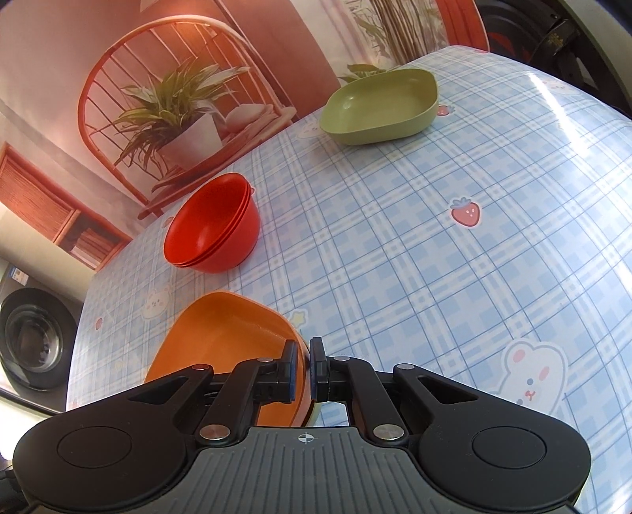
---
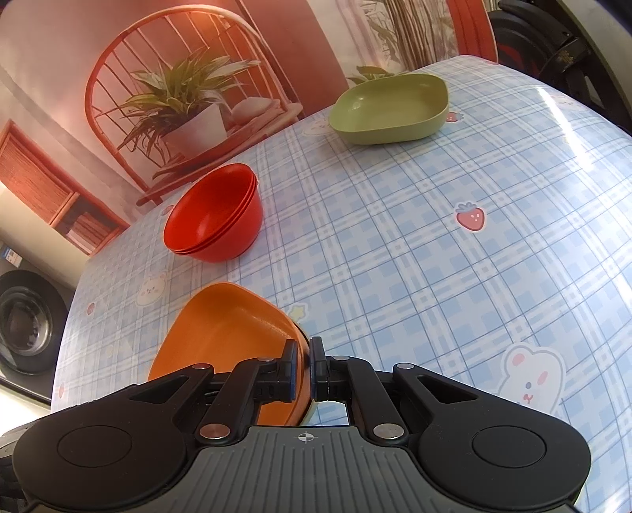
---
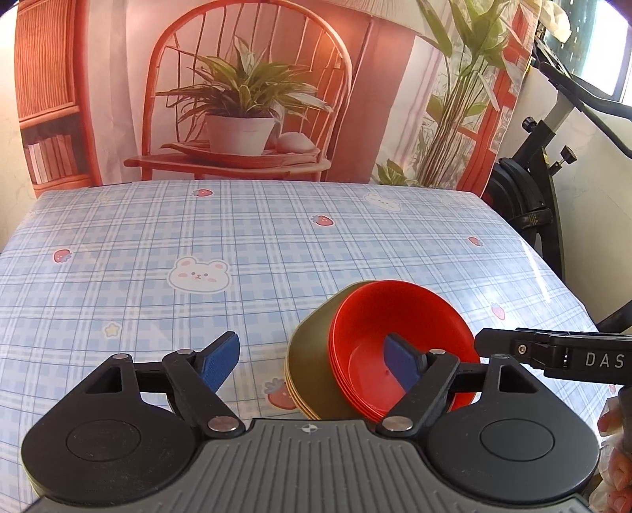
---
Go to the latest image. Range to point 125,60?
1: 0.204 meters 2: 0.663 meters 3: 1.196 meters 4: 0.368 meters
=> 4: 0.368 meters
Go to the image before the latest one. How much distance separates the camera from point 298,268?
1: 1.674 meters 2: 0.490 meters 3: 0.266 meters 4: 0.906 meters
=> 3: 0.266 meters
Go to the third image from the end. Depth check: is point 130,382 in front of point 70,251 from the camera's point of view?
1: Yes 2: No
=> 1: Yes
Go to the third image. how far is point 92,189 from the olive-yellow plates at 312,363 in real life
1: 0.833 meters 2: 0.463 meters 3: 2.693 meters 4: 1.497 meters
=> 2: 0.463 meters
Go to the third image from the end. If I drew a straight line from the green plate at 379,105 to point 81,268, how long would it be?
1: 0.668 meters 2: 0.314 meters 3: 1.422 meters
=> 3: 1.422 meters
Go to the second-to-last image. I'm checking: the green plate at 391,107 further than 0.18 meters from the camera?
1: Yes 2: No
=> 1: Yes
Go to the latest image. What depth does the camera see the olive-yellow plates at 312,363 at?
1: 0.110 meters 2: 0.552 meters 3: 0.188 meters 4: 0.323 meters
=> 3: 0.188 meters
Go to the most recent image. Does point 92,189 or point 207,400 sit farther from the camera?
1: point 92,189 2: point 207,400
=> 1: point 92,189
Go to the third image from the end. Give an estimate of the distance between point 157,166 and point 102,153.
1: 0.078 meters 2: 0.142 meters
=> 2: 0.142 meters
